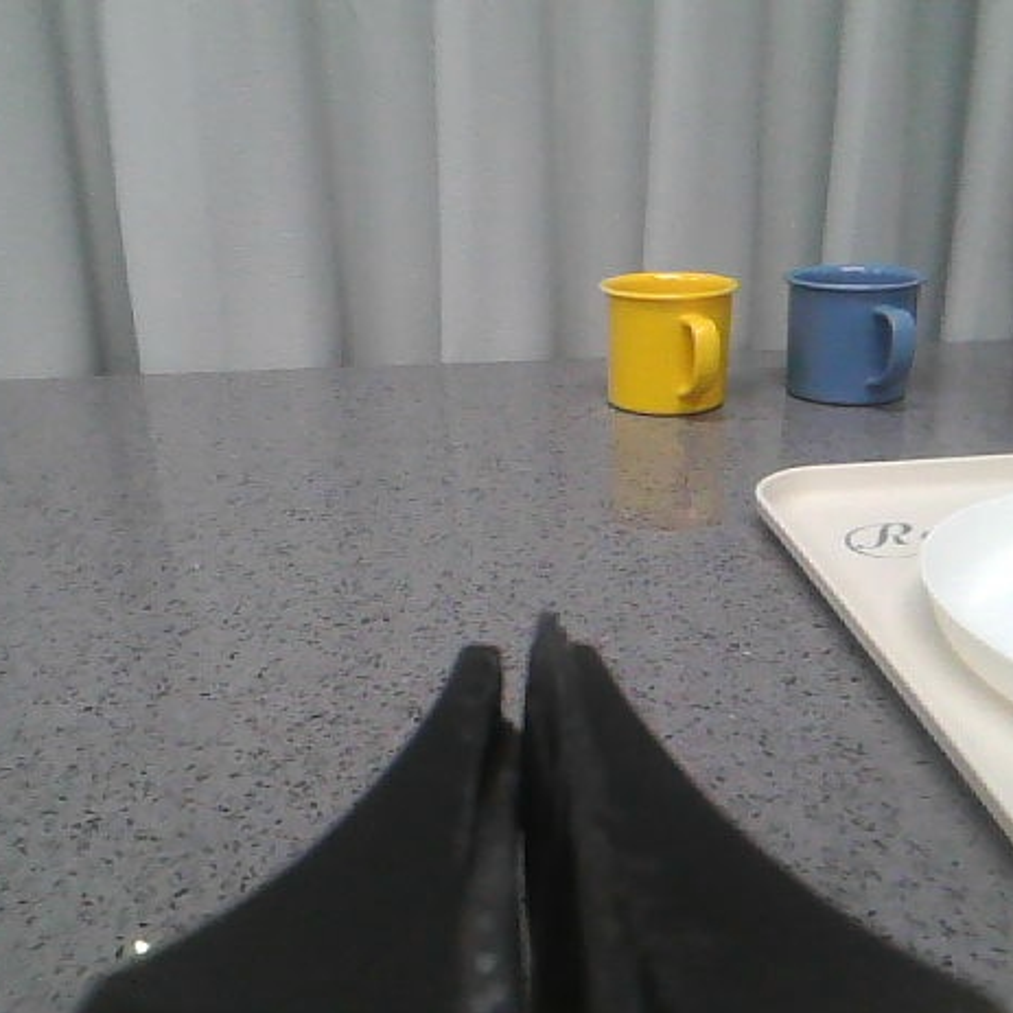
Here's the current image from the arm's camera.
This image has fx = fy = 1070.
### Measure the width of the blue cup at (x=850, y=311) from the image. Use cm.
Looks like 7.4 centimetres.

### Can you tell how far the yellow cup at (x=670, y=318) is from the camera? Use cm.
Maybe 57.0 centimetres.

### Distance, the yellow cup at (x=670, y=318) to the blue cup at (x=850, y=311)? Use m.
About 0.101 metres apart.

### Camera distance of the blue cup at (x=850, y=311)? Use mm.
Maybe 587 millimetres.

